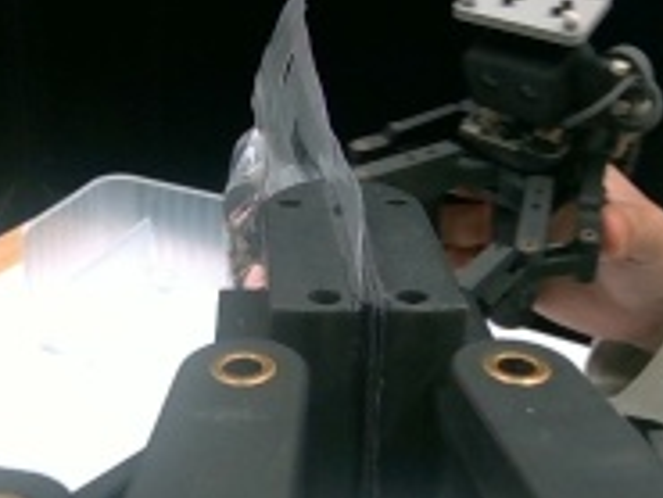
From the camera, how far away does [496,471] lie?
0.069 m

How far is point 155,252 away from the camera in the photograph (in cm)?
63.6

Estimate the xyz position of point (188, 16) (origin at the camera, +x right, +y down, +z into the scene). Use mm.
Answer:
(-237, -382, 1277)

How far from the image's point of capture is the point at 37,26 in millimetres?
1372

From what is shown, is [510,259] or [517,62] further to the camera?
[517,62]

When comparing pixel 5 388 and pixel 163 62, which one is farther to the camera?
pixel 163 62

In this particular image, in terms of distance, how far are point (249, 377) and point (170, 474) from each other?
0.018 metres

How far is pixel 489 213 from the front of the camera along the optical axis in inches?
13.82

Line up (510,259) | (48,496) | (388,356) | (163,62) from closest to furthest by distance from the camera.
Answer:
(48,496)
(388,356)
(510,259)
(163,62)

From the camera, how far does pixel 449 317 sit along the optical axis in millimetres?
88

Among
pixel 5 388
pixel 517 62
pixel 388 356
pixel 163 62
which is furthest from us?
pixel 163 62

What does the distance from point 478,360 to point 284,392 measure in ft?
0.068

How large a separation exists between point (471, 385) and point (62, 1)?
1465 millimetres

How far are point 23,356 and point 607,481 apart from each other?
55.3 centimetres

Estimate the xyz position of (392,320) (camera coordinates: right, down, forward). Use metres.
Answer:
(0.007, 0.008, 0.087)

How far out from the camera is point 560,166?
325mm

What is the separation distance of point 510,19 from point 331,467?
0.857 ft

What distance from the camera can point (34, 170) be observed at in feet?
4.823

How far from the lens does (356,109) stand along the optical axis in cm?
121.8

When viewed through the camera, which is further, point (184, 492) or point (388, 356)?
point (388, 356)

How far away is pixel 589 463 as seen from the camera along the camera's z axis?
6.4 centimetres

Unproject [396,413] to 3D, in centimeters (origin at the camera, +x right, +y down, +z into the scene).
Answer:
(0.7, 1.9, 8.9)

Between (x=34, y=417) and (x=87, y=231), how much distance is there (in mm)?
158
